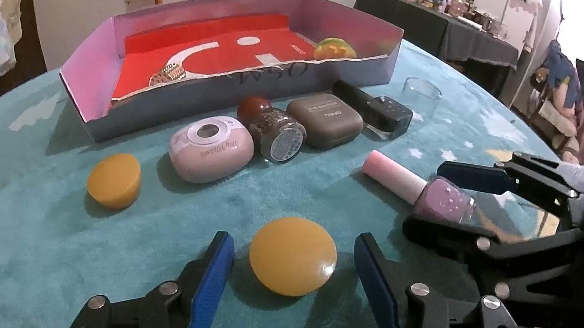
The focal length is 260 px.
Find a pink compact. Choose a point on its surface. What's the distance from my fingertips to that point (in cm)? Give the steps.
Where the fingertips would meet: pixel (292, 239), depth ≈ 13.1 cm
Pink compact: pixel (214, 148), depth ≈ 13.8 cm
Forward = object depth - fingertip depth = 13.8 - 13.1 = 0.7 cm
Right of the fingertips ≈ -4.3 cm
Down from the fingertips ≈ -4.8 cm
Total distance = sqrt(forward^2 + right^2 + down^2) = sqrt(0.7^2 + (-4.3)^2 + (-4.8)^2) = 6.5 cm
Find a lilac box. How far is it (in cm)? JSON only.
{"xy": [91, 72], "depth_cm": 17.0}
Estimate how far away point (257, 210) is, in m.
0.139
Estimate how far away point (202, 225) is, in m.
0.128
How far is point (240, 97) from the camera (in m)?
0.199
